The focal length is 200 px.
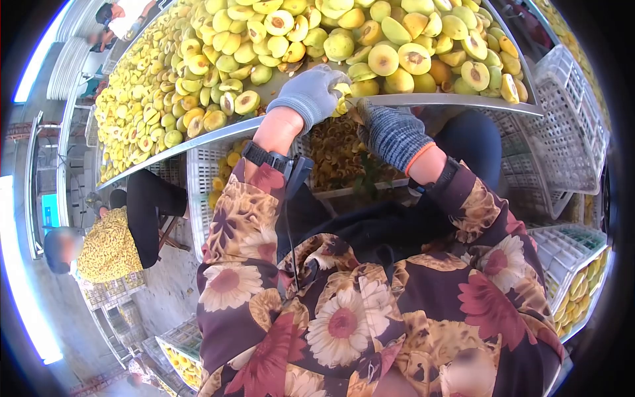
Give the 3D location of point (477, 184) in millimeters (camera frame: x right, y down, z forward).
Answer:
(230, -22, 209)

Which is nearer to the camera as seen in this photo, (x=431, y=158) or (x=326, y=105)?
(x=431, y=158)

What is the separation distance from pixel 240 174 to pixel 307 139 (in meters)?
0.489

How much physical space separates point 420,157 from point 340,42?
27.5 centimetres

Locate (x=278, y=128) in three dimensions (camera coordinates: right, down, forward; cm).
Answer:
(-3.9, -8.8, 23.8)

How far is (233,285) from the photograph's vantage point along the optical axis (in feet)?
0.698

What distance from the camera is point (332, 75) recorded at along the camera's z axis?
0.818 ft

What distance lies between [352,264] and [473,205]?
0.203 m

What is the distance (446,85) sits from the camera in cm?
29.9

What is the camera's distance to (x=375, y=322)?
0.169 metres

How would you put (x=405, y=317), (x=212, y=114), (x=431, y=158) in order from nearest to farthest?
(x=405, y=317), (x=431, y=158), (x=212, y=114)

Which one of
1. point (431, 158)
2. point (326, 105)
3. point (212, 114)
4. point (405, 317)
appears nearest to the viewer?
point (405, 317)

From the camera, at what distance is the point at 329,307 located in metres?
0.210

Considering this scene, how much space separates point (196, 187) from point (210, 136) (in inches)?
14.47

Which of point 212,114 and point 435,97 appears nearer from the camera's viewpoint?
point 435,97

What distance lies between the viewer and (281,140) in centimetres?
24.2

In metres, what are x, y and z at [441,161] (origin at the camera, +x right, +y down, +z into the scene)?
(0.174, -0.051, 0.227)

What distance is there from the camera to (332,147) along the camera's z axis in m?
0.660

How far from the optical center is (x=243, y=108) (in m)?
0.409

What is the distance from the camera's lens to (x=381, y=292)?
198 mm

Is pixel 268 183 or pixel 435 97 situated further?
pixel 435 97

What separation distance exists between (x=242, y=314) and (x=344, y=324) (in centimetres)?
10.6

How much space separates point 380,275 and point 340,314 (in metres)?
0.066
